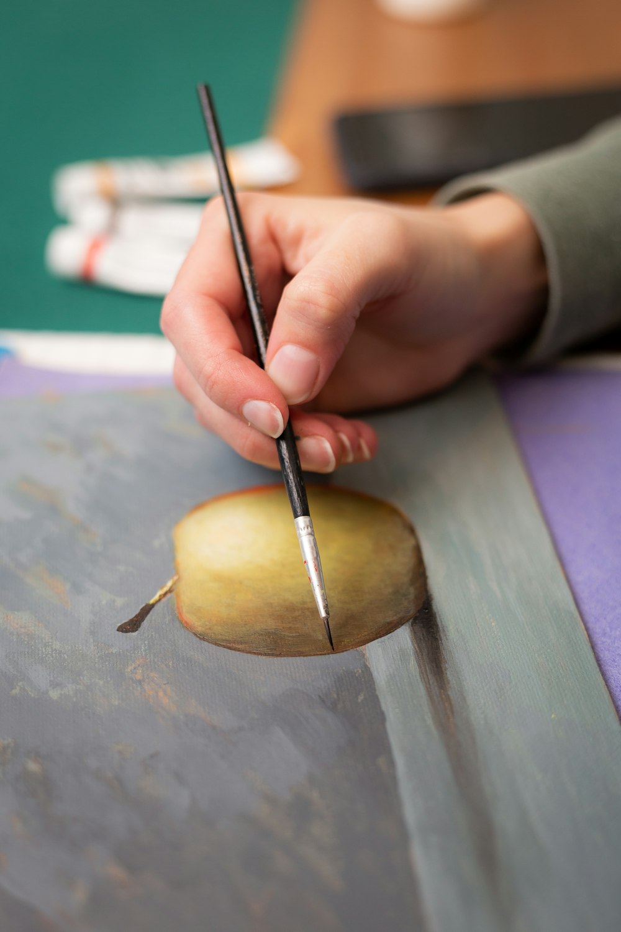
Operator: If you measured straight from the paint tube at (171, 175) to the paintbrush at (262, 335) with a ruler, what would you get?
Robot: That's roughly 180 mm.
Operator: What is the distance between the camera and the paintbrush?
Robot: Estimated at 339 mm.
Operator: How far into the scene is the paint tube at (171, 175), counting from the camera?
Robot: Depth: 492 mm.
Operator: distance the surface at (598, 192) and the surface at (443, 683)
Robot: It comes to 195 mm.
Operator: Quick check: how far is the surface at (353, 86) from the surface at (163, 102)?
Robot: roughly 92 mm
